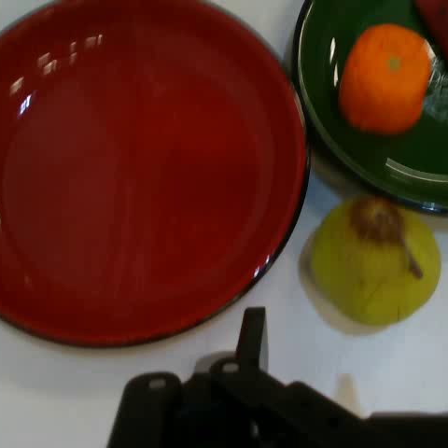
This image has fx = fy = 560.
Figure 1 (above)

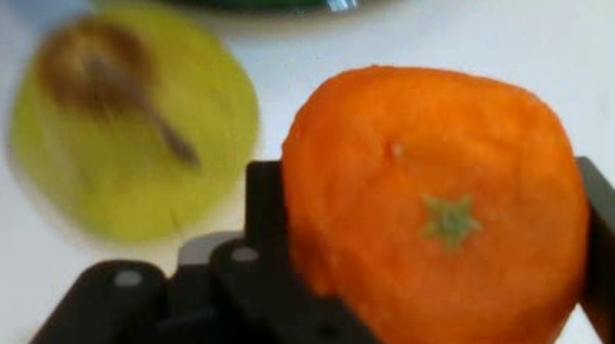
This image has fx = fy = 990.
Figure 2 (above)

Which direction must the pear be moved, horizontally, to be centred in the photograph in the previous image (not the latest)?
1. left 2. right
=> 1. left
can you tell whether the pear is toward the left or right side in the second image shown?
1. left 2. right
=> 1. left
